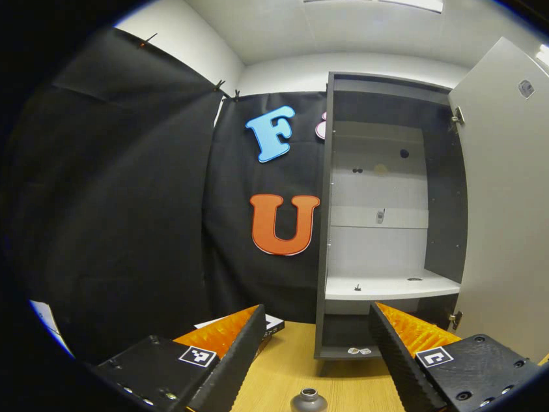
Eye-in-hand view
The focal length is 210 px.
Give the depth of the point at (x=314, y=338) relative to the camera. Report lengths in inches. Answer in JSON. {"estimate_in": 24.5}
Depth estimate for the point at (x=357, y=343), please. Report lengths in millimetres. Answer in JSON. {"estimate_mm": 398}
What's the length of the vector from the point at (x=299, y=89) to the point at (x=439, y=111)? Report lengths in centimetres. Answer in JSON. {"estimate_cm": 103.1}
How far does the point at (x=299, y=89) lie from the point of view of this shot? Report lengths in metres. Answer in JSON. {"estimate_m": 1.211}
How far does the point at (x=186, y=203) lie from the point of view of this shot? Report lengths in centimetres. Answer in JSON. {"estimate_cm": 88.7}
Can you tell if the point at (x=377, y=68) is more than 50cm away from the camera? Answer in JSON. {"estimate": true}
